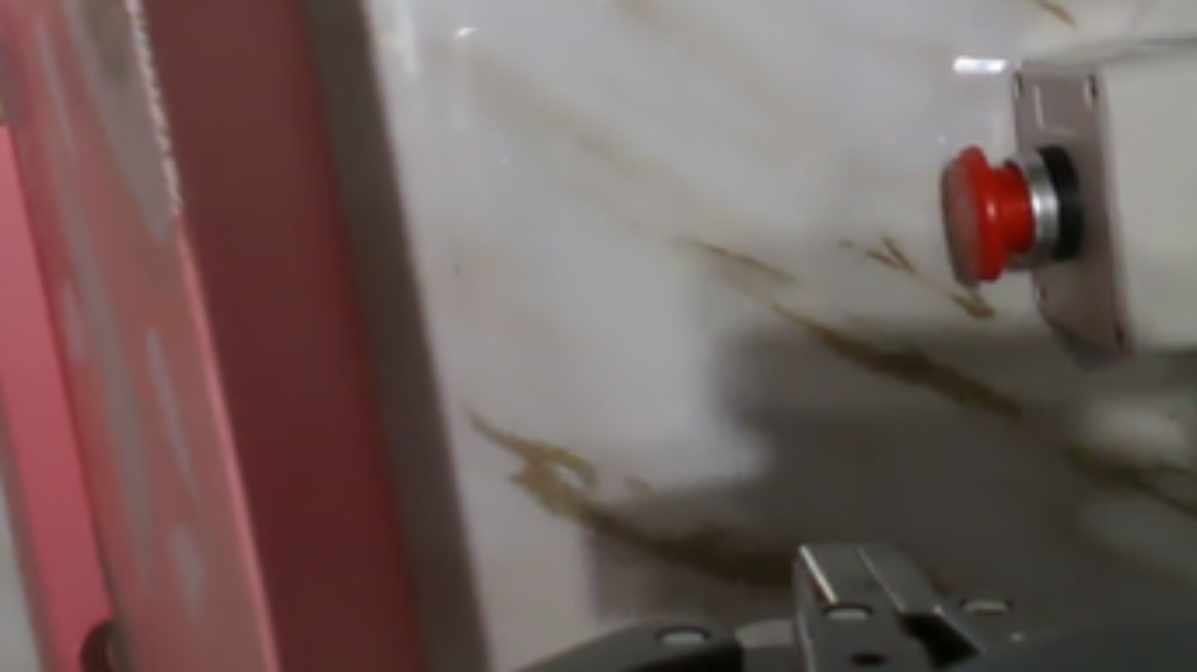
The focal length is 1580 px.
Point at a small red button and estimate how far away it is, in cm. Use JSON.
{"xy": [981, 190], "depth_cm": 39.5}
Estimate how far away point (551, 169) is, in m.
0.439
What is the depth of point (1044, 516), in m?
0.454
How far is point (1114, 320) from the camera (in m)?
0.382
